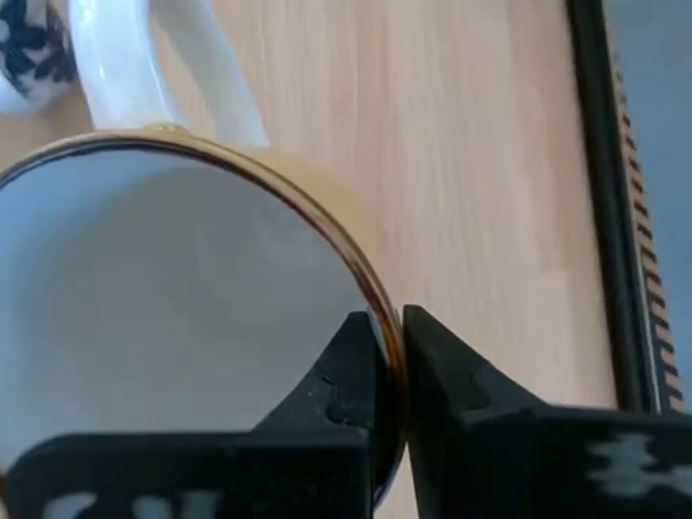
The point at column 485, row 123 has a depth from the camera of 38 centimetres.
The point at column 353, row 173 appears at a camera distance of 37 centimetres.
In terms of distance to the camera, between the point at column 160, row 242 and the point at column 418, row 404 the larger belongs to the point at column 160, row 242.
The point at column 196, row 306 and the point at column 160, row 242 are 2 centimetres apart.
The offset in depth of the point at column 351, row 98 relative to the point at column 196, row 306 is 24 centimetres.
The point at column 10, row 137 appears at a camera distance of 34 centimetres.
